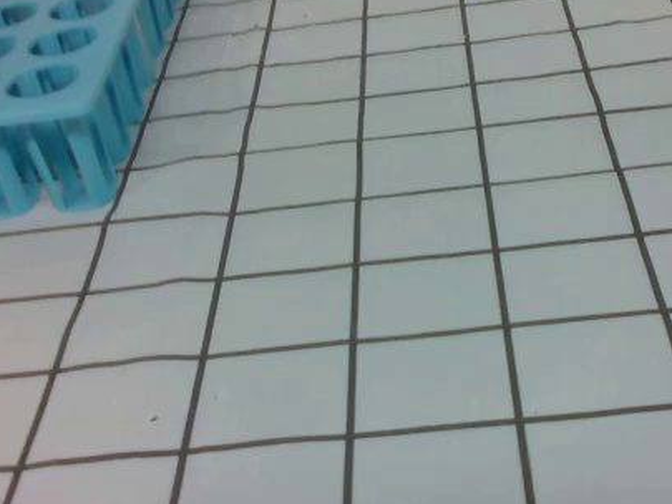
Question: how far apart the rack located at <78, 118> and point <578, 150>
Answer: 18.4 cm

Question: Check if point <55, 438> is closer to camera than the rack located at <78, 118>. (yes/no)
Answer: yes

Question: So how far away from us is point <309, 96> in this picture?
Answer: 43.8 cm

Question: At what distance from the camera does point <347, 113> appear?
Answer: 42.3 cm

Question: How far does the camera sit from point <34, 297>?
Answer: 35.3 cm

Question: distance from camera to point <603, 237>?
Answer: 33.8 cm

